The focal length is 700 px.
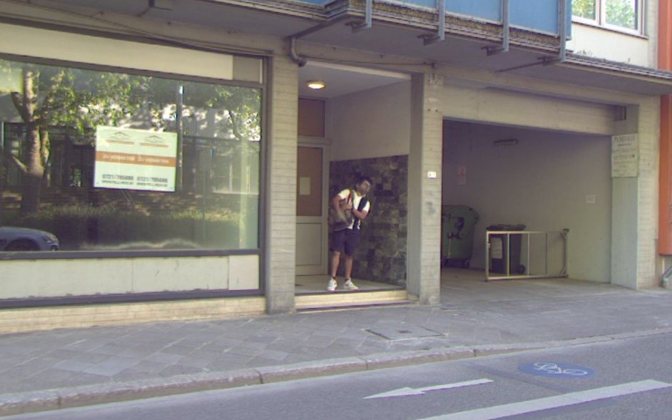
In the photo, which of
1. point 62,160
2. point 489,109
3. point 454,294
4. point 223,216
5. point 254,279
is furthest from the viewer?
point 62,160

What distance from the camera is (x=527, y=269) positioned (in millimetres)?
15731

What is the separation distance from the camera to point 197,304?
879 cm

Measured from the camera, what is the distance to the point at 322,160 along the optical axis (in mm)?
12619

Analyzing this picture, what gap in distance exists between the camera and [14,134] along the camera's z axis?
57.0 feet

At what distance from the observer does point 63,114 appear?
1277 cm

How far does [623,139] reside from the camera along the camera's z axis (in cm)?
1378

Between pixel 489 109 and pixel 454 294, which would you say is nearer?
pixel 454 294

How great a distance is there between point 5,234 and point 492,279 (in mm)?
14365

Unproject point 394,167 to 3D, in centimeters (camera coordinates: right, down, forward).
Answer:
(89, -63, 1100)

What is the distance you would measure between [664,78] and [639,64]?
2.59 ft

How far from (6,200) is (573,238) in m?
15.6

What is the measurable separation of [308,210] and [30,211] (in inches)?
455

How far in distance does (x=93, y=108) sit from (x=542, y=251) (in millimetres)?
9693

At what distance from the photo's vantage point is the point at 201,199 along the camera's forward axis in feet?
35.2

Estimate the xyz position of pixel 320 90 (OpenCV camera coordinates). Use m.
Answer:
(-0.28, -2.01, 12.37)

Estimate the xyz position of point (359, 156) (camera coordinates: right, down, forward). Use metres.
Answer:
(0.38, -0.86, 11.80)

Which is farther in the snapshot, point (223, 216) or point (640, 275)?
point (640, 275)

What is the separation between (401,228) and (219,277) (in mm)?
3164

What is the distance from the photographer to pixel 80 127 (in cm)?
1460

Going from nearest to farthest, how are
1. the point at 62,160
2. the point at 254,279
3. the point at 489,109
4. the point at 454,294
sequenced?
the point at 254,279 → the point at 454,294 → the point at 489,109 → the point at 62,160

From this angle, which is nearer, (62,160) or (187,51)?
(187,51)

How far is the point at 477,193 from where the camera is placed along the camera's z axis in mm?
17132
